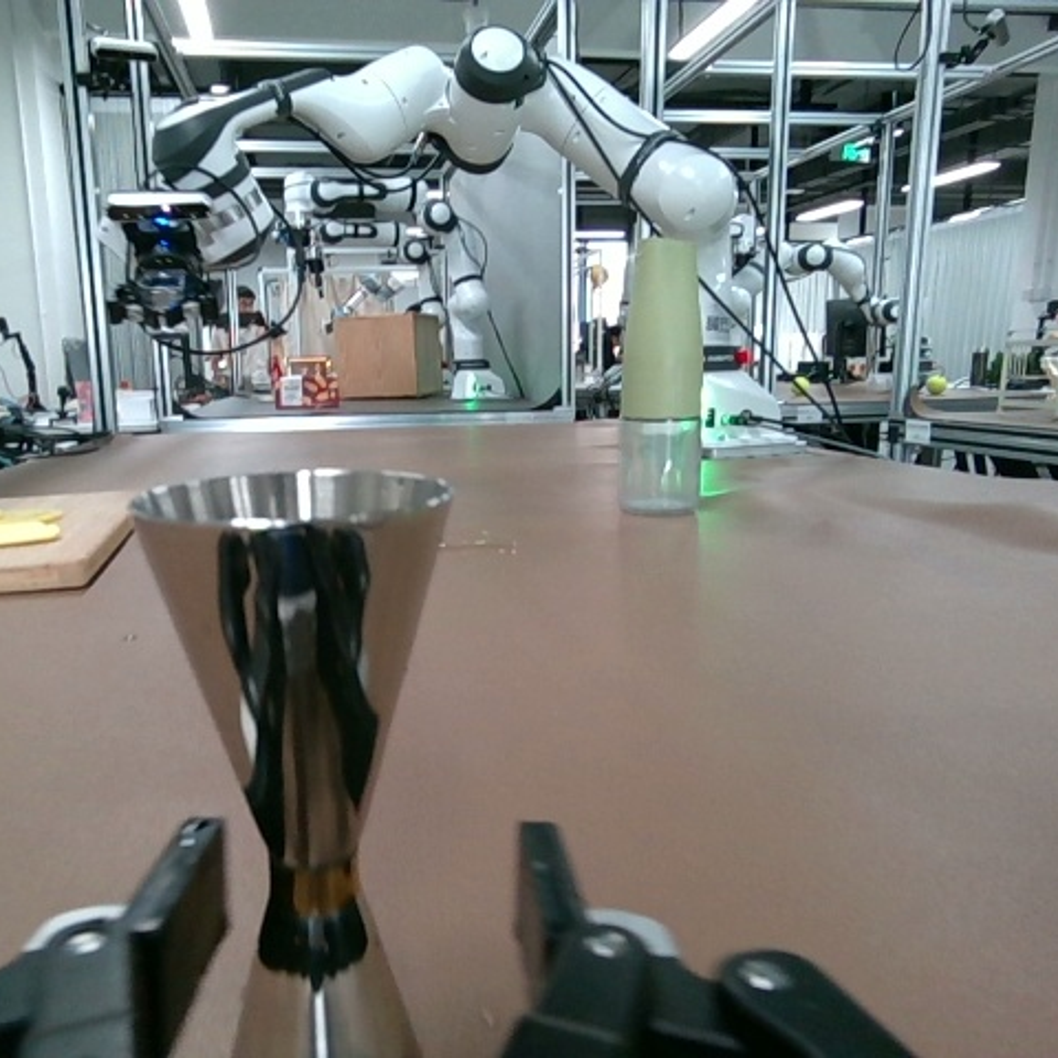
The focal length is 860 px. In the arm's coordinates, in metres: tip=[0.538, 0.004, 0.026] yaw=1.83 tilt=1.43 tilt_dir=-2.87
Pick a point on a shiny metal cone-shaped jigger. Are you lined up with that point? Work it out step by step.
Shiny metal cone-shaped jigger: at (292, 574)
Going straight down, the gripper lands at: (376, 949)
Error right in the picture ≈ -0.003 m
Error up in the picture ≈ -0.039 m (measured in the arm's xy plane; from this camera angle, the point appears above the landing spot)
Picture right, in the arm's axes = (cos(yaw), sin(yaw)) = (cos(1.83), sin(1.83)) = (-0.256, 0.967)
Picture up, in the arm's axes = (-sin(yaw), cos(yaw)) = (-0.967, -0.256)
Move = error right × picture right + error up × picture up = -0.003 × (-0.256, 0.967) + (-0.039) × (-0.967, -0.256) = (0.038, 0.007) m
Goal = tip + move = (0.538, 0.004) + (0.038, 0.007) = (0.576, 0.011) m
Distance to move = √(0.038² + 0.007²) = 0.039 m
Lined up (within 0.02 m)? 0.039 ≥ 0.02, so no
